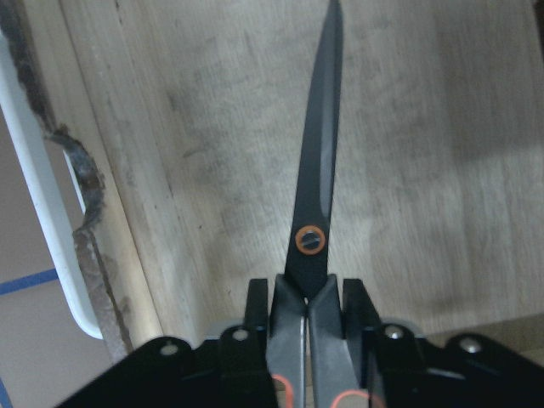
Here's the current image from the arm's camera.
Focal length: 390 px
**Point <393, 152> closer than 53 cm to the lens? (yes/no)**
yes

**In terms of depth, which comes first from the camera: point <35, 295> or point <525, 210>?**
point <525, 210>

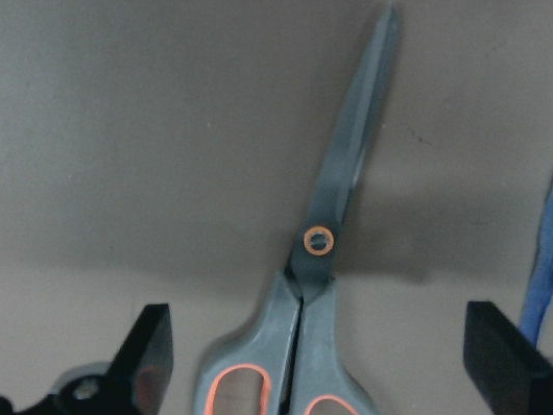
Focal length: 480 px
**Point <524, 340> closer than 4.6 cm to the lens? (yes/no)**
no

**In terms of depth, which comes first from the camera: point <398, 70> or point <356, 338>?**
point <398, 70>

